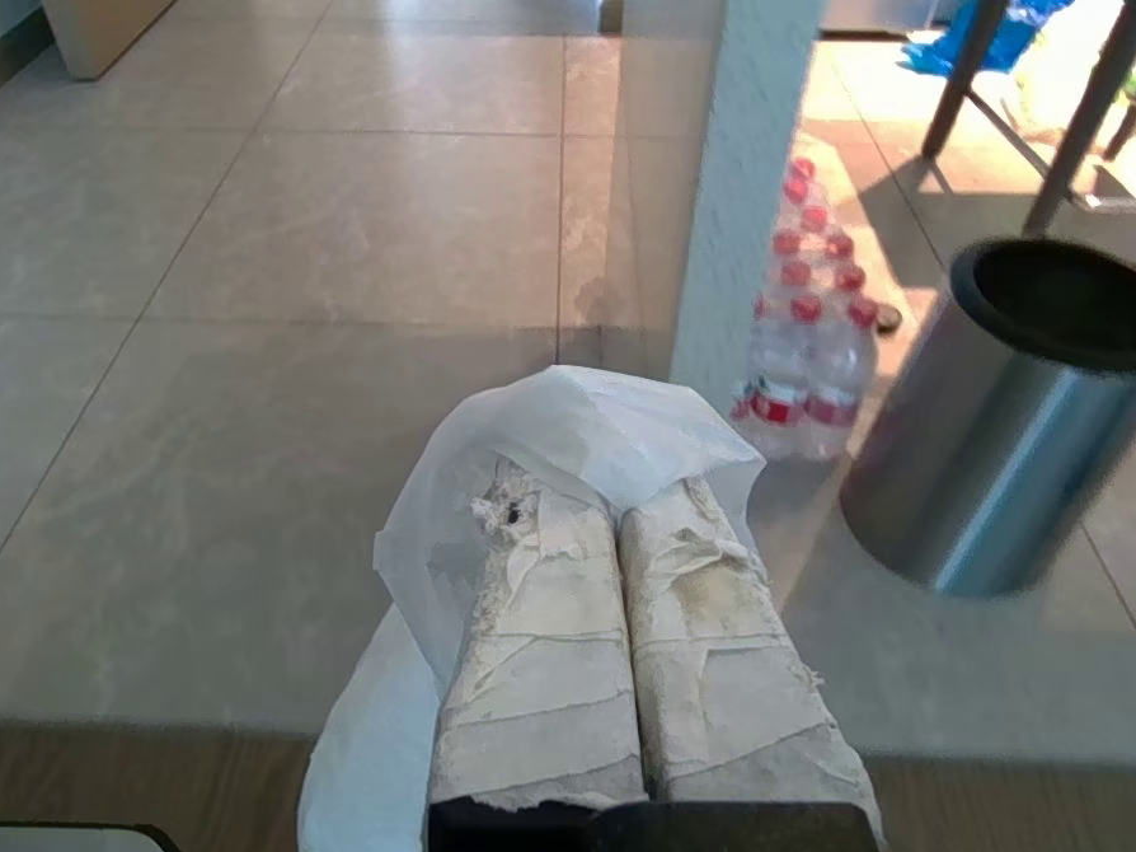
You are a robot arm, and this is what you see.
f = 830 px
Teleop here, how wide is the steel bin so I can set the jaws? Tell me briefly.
The true width of the steel bin is 20.9 centimeters.
